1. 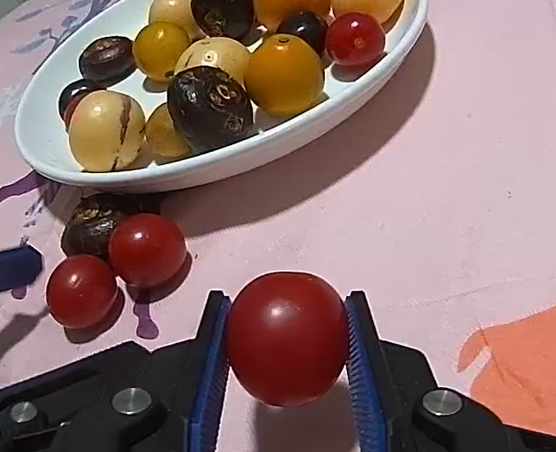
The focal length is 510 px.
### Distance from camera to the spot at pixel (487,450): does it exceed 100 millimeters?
No

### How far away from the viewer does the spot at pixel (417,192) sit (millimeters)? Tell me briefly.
Close to 195 millimeters.

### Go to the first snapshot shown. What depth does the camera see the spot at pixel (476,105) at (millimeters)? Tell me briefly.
I'd estimate 217 millimeters.

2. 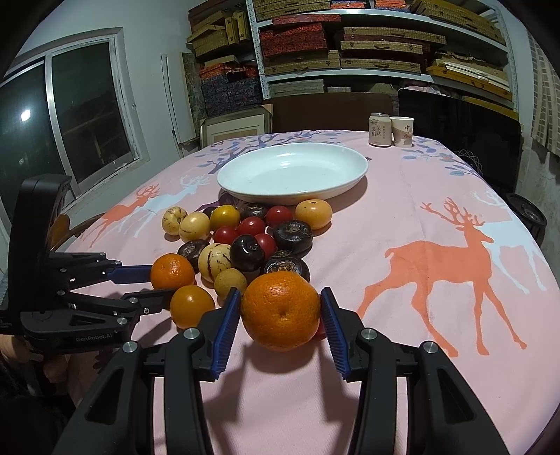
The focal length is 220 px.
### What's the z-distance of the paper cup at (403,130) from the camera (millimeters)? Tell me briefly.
The paper cup at (403,130) sits about 459 millimeters away.

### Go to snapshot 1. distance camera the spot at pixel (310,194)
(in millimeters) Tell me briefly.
Maybe 213 millimeters.

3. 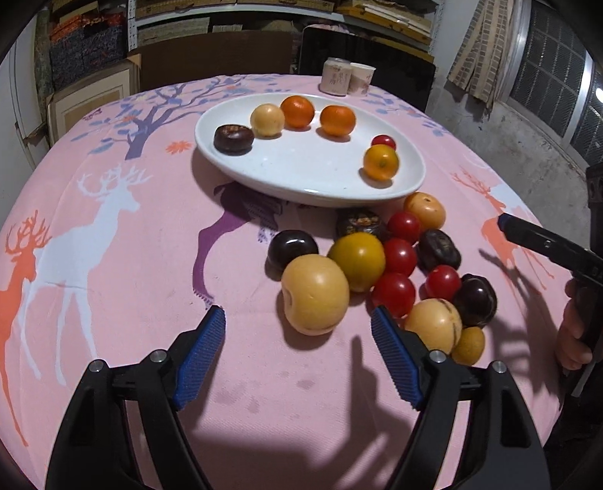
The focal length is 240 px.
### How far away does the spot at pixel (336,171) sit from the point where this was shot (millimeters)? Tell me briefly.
229 millimeters, roughly.

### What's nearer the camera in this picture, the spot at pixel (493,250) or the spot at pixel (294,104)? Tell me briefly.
I'd say the spot at pixel (493,250).

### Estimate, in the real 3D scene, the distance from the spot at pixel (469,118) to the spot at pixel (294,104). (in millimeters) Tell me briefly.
Close to 1572 millimeters.

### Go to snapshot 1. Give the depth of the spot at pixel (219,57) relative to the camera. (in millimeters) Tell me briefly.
The spot at pixel (219,57) sits about 240 millimeters away.

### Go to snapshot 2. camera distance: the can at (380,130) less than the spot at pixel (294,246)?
No

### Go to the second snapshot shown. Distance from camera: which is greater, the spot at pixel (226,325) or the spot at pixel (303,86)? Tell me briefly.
I'd go with the spot at pixel (303,86).

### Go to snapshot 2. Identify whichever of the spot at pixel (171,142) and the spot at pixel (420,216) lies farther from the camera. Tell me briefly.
Probably the spot at pixel (171,142).

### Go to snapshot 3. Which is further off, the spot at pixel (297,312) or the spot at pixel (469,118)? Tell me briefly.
It's the spot at pixel (469,118).

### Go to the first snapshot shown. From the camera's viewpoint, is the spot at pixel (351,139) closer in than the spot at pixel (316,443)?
No

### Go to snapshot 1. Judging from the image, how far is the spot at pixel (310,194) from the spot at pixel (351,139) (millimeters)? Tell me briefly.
Straight line: 36 millimeters.

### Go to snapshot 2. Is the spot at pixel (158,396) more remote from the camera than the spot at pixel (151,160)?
No

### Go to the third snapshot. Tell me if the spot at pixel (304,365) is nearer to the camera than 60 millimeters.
No

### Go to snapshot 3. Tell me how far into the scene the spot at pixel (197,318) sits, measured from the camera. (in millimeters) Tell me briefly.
Maybe 125 millimeters.

